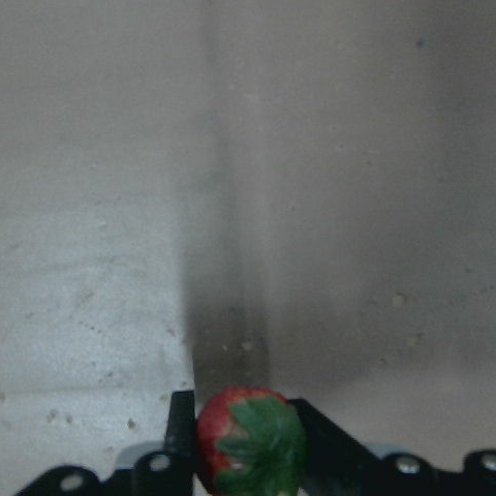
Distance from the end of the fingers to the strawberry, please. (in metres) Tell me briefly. That's about 0.038 m.
